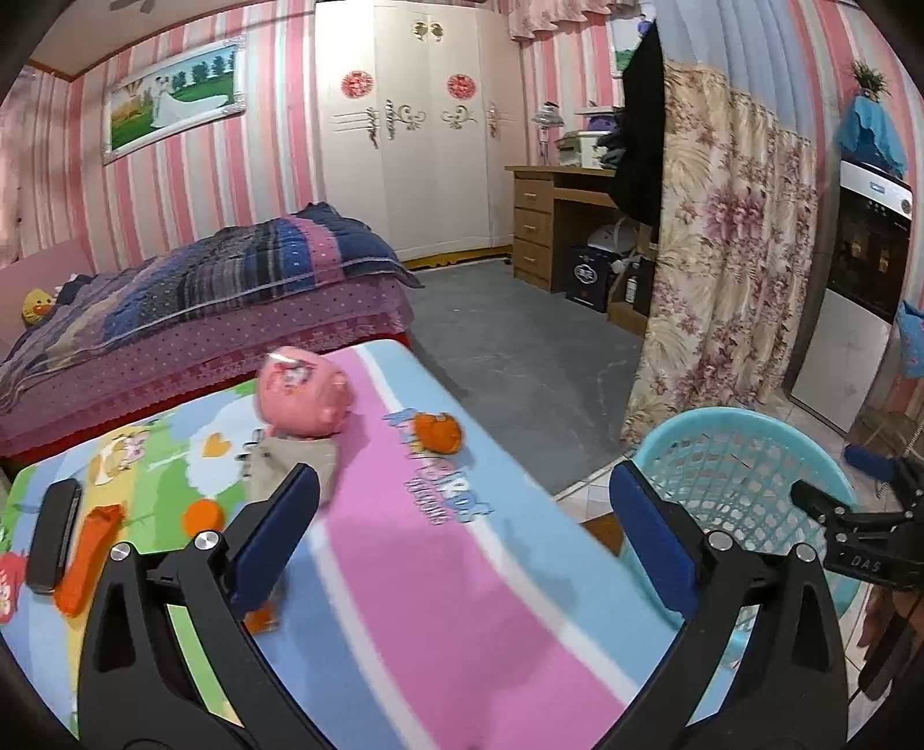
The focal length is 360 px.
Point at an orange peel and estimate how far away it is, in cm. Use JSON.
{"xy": [439, 431], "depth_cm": 27.4}
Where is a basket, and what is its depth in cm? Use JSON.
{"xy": [745, 462], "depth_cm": 28.1}
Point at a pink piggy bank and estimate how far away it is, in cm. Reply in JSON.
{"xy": [302, 392], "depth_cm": 27.4}
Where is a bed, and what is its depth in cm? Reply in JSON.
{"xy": [202, 288], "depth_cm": 81.6}
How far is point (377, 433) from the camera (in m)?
0.308
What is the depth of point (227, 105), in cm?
170.4
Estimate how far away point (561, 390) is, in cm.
119.7
